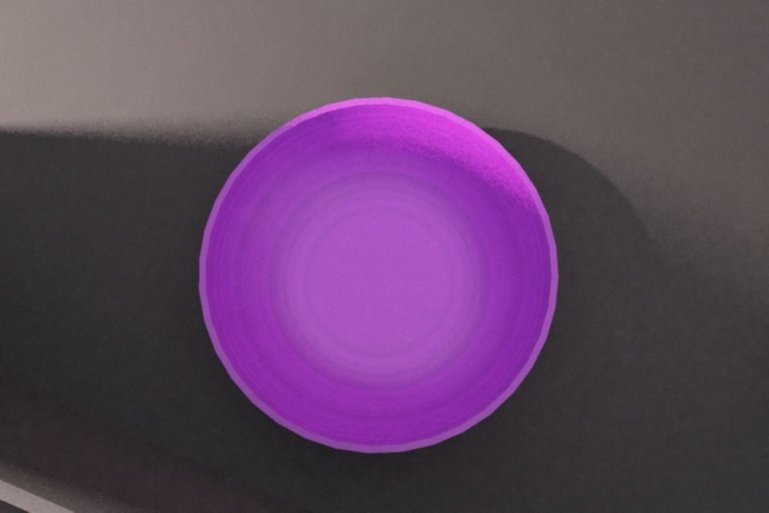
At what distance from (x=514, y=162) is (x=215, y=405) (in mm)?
185

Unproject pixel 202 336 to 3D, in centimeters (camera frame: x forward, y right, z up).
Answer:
(41.0, -9.0, -3.9)

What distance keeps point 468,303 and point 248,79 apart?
0.163m

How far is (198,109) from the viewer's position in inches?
16.94

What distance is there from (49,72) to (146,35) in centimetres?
5.4

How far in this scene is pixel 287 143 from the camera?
39.2cm

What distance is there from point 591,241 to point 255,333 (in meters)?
0.173

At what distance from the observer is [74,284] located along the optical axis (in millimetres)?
415

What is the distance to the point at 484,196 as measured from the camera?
15.79 inches

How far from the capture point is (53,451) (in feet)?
0.968

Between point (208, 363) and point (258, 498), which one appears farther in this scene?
point (208, 363)

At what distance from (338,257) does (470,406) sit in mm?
99

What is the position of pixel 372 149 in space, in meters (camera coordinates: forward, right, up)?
(0.407, -0.006, 0.052)

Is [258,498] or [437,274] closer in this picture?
[258,498]

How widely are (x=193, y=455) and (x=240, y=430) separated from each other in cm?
2.6

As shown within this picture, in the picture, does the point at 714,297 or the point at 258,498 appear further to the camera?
the point at 714,297

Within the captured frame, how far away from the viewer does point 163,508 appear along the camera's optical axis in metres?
0.279

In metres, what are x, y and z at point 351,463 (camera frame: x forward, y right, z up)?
(0.398, -0.016, -0.100)

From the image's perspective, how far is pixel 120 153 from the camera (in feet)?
1.400

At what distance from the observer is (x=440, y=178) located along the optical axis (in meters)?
0.408

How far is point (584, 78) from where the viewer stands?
16.98 inches
